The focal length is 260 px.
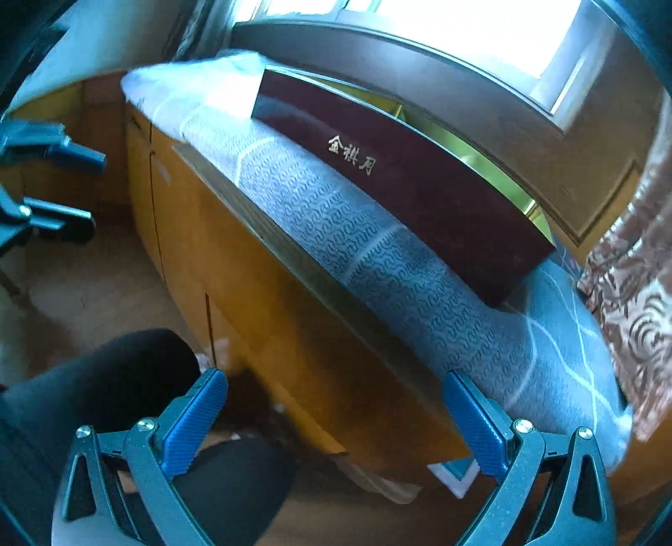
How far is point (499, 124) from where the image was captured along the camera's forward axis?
364 mm

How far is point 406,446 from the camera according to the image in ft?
0.484

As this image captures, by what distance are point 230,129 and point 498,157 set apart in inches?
20.13

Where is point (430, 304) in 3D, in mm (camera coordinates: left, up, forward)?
(-50, -6, 123)

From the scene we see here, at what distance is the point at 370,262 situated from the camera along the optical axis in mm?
129

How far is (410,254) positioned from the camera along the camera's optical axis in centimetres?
13.3

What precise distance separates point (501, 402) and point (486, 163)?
386 millimetres

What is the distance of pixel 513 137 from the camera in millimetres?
358

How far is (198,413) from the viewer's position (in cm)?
8.3

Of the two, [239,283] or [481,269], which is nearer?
[481,269]

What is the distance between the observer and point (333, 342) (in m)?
0.143

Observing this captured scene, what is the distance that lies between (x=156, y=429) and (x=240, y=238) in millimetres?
129

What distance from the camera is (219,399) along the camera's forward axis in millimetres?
103

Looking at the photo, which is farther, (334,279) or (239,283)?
(239,283)

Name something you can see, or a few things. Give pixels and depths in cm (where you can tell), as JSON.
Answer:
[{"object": "dark red box", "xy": [399, 185], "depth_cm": 14.1}, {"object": "brown patterned curtain", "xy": [630, 294]}, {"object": "blue-grey patterned cloth", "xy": [378, 269], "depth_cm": 12.9}, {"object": "dark window sill", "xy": [420, 72]}]

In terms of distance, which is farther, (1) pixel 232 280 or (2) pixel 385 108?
(2) pixel 385 108

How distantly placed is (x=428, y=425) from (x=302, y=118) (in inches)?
8.71

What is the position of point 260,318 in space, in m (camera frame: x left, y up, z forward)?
(0.054, -0.020, 0.194)
